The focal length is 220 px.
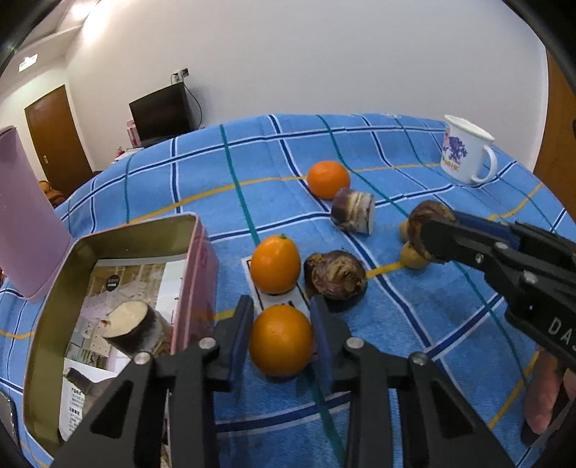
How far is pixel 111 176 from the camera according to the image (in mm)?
250

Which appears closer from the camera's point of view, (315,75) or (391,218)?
(391,218)

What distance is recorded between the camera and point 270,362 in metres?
0.097

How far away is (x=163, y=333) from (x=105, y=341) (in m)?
0.080

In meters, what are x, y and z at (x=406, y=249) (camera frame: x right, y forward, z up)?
(0.095, 0.149, -0.003)

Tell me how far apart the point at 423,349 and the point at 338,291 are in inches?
2.83

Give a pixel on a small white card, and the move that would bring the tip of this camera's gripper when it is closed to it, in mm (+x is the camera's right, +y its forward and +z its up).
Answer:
[265,301], offset (-12, 21, -4)

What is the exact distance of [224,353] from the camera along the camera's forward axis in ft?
0.242

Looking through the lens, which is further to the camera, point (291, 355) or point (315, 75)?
point (315, 75)

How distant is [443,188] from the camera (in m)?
0.241

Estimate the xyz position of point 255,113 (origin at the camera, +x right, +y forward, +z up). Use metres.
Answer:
(-0.180, 1.270, 0.886)

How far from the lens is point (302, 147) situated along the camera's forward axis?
0.944ft

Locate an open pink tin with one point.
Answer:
(193, 274)

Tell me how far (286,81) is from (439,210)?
135.2 centimetres

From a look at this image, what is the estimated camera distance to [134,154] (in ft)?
0.890

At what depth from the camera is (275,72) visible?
102.0 centimetres

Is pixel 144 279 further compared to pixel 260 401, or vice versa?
pixel 144 279

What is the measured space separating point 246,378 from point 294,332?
48 mm

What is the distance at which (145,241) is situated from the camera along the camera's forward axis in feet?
0.551

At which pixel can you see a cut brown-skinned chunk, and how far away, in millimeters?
(353, 211), 177 millimeters
